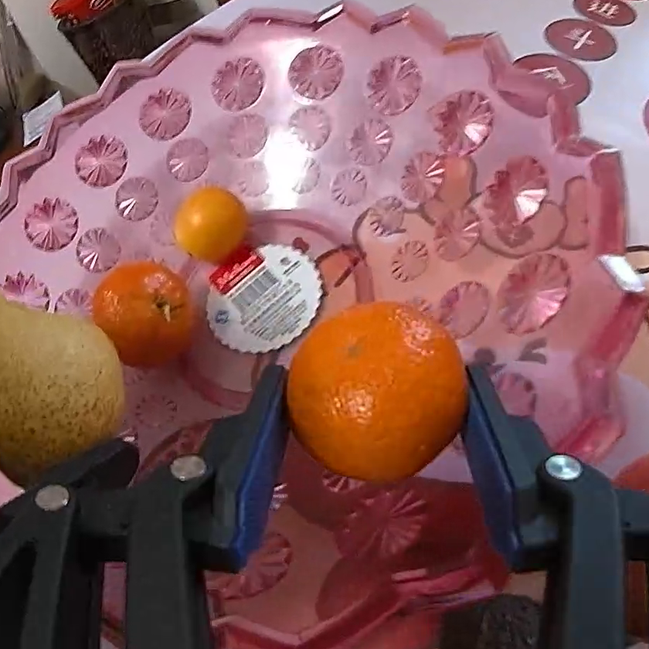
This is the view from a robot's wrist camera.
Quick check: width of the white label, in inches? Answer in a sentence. For the white label, the width is 2.2 inches.
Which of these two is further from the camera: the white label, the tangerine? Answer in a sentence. Given the white label and the tangerine, the farther one from the lens is the white label.
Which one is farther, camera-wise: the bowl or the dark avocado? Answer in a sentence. Comparing how far the bowl and the dark avocado are from the camera, the farther is the bowl.
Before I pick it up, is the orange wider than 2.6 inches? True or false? False
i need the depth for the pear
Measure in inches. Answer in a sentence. The pear is at a depth of 3.7 inches.
